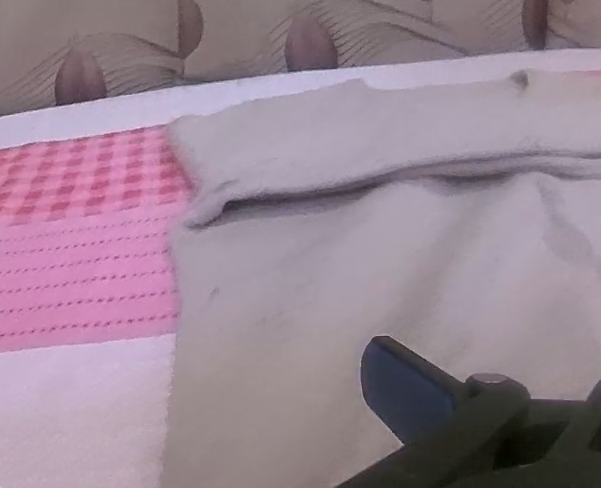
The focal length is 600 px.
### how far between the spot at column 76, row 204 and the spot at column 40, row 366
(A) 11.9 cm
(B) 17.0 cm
B

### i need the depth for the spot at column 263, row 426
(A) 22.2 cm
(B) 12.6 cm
A

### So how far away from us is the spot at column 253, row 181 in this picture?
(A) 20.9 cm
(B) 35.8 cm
B

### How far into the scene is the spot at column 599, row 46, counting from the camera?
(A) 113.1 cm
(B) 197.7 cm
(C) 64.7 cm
C

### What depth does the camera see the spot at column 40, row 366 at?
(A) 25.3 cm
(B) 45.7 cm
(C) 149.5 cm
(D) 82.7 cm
A

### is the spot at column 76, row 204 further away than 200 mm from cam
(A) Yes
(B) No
A

